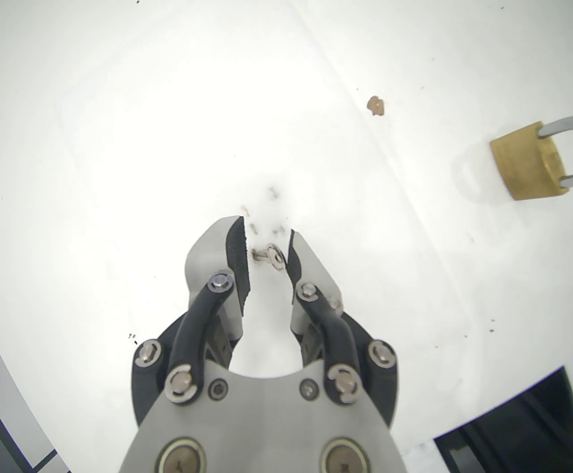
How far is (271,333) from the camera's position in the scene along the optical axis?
0.155 meters

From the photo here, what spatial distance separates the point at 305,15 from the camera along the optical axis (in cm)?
14.2

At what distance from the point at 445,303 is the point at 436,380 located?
5.8 cm

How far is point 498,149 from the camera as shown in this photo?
0.428 feet

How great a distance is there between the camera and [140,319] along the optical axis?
0.165 metres

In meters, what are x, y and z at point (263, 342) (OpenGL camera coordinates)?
(-0.006, -0.076, -0.156)

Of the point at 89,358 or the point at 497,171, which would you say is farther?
the point at 89,358

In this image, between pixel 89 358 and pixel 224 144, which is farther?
pixel 89 358

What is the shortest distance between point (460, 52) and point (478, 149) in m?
0.071

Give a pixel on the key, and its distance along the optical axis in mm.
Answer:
[268, 256], 148 mm

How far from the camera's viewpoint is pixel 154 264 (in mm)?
161

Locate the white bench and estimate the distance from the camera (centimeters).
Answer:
(133, 133), 15.8 centimeters

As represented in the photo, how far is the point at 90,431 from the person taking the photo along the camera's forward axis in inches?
6.92

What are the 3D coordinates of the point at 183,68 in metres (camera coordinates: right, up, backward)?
(-0.065, 0.127, -0.152)

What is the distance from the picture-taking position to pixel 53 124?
0.165 meters

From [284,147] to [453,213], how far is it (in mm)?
125

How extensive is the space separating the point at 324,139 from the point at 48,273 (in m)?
0.251

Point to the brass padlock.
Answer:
(526, 161)

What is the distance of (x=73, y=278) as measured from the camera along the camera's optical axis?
0.556ft
